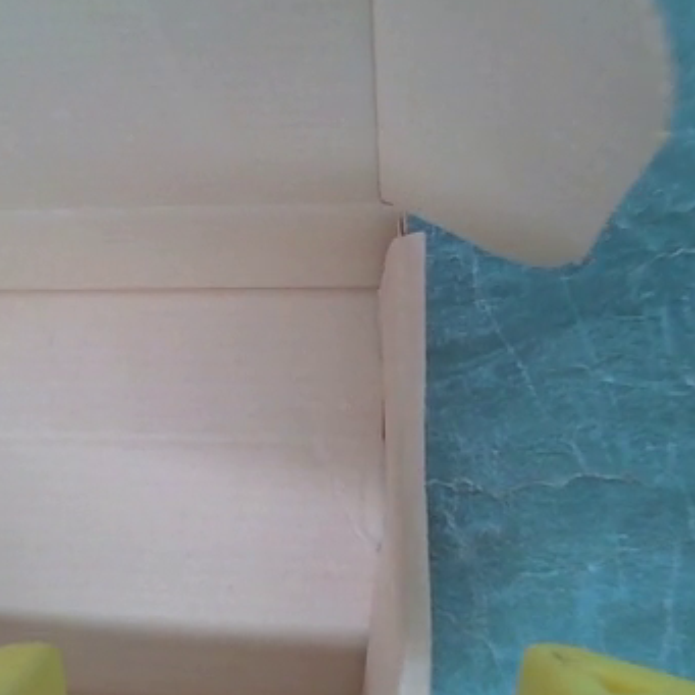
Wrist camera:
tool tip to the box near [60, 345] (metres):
0.131
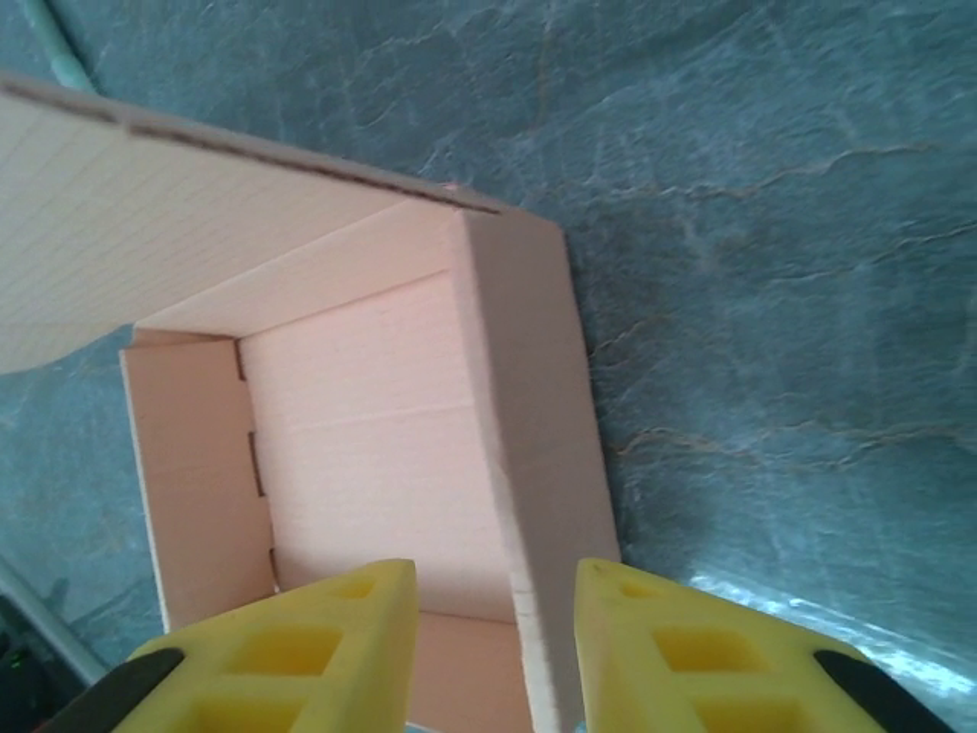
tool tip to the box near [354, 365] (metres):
0.115
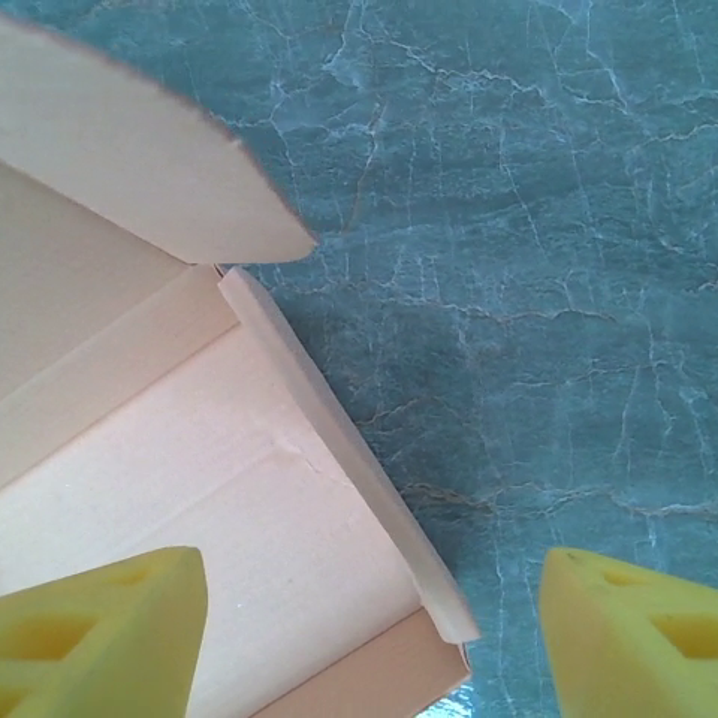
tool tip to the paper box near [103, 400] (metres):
0.109
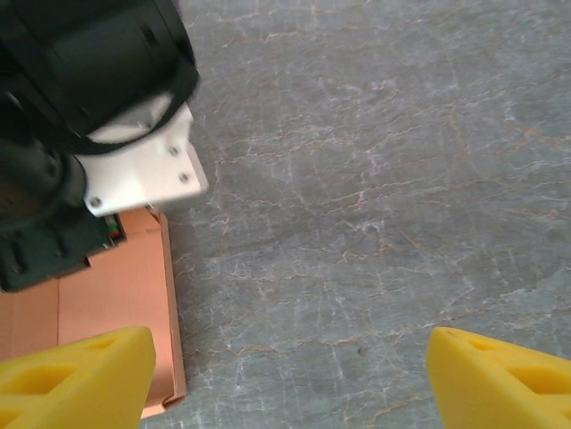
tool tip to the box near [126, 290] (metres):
0.245
